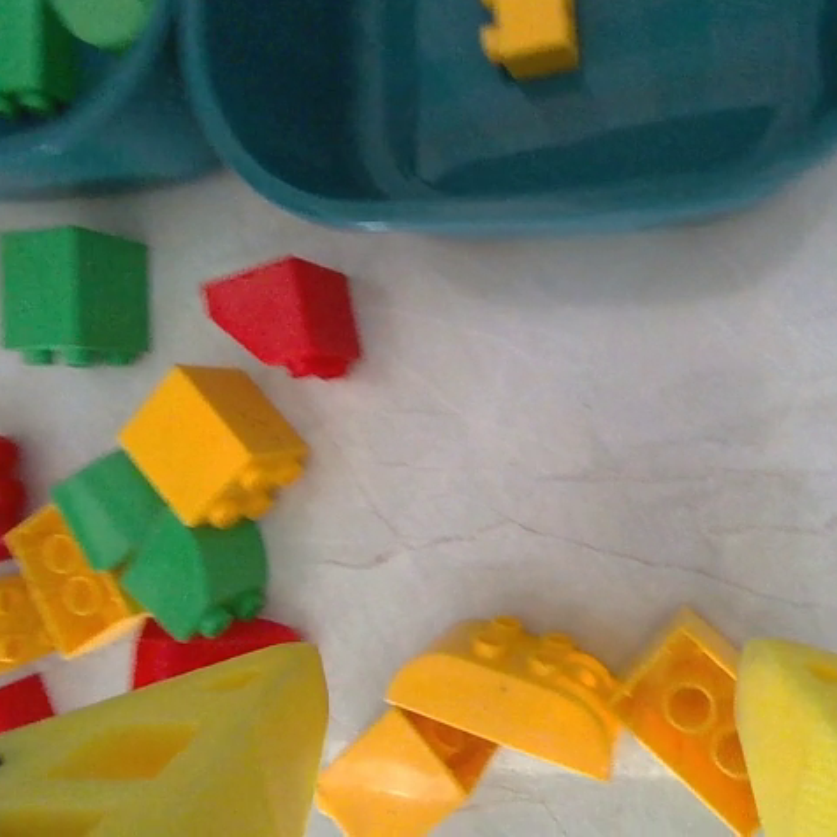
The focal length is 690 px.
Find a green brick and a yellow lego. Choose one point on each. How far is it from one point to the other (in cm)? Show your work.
Green brick: at (72, 296), depth ≈ 21.5 cm
Yellow lego: at (530, 32), depth ≈ 18.9 cm
Gap across the image ≈ 15.8 cm
Depth gap = 21.5 − 18.9 = 2.6 cm
Straight-line distance = √(gap across the image² + depth gap²) = √(15.8² + 2.6²) = 16.0 cm
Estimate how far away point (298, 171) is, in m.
0.175
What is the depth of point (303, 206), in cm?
15.3
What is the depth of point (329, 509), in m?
0.227
